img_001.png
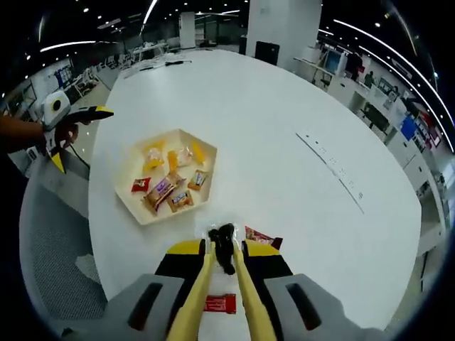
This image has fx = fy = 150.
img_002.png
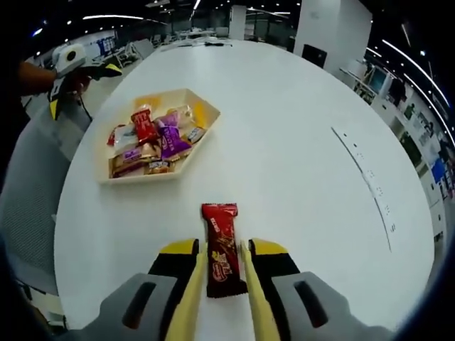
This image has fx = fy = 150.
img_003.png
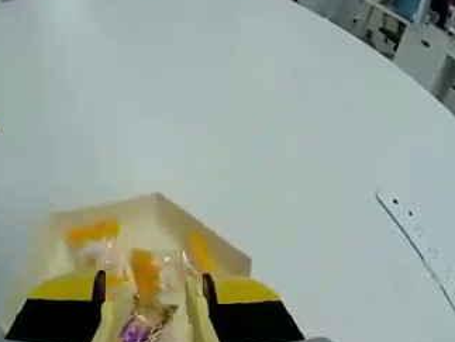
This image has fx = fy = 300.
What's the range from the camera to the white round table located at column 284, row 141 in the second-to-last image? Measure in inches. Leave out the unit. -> 8.9
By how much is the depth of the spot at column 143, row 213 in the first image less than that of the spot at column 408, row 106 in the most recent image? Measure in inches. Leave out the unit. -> 16.4
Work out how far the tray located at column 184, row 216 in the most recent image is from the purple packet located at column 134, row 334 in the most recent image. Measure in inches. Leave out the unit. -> 4.8
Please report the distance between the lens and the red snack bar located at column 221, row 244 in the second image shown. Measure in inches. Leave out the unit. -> 5.1
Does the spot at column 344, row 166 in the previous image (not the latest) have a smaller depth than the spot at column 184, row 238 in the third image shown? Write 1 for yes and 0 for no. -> 1
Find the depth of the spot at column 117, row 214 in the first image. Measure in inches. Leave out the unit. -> 9.2
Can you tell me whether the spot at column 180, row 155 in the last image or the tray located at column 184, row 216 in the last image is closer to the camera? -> tray located at column 184, row 216 in the last image
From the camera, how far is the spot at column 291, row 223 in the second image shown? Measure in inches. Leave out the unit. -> 6.0
